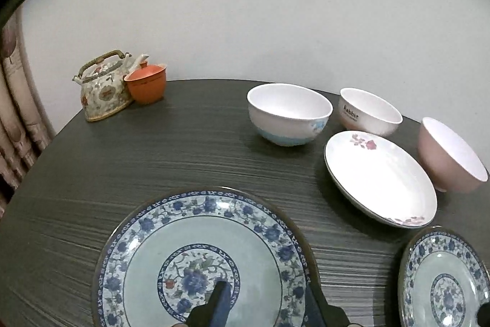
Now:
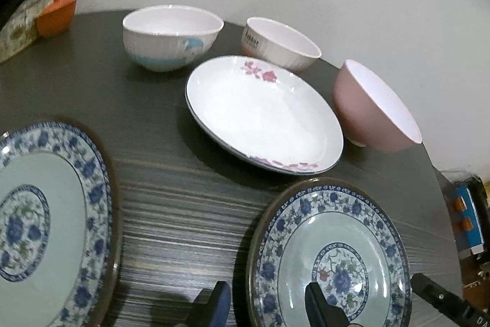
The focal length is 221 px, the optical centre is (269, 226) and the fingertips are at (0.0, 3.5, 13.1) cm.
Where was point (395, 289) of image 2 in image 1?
[483, 304]
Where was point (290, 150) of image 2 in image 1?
[403, 208]
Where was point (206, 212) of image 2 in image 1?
[360, 262]
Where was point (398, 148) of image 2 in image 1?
[471, 188]
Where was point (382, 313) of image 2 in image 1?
[475, 325]
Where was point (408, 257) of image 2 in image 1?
out of view
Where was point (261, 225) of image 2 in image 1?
[401, 267]
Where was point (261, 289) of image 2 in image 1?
[406, 311]
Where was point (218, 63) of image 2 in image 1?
[335, 139]
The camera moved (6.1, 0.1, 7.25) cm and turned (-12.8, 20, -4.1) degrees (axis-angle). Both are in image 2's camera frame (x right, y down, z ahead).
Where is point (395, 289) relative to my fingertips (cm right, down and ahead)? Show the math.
Match in image 1: (483, 304)
Lens distortion: too large to triangulate
Depth ~ 20.9 cm
Right of the camera ~ 13.9 cm
Down from the camera ~ 7.0 cm
Offset = (right, down, depth) - fingertips = (13.9, 7.0, 20.9) - (0.0, 3.5, 13.1) = (13.9, 3.5, 7.8) cm
Between the fingers? no
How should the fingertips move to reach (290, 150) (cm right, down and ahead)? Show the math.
Match in image 1: (403, 208)
Lens distortion: too large to triangulate
Depth ~ 21.0 cm
Right of the camera ~ 2.1 cm
Down from the camera ~ -7.6 cm
Offset = (right, down, depth) - fingertips = (2.1, -7.6, 21.0) - (0.0, 3.5, 13.1) = (2.1, -11.1, 7.9) cm
Between the fingers? no
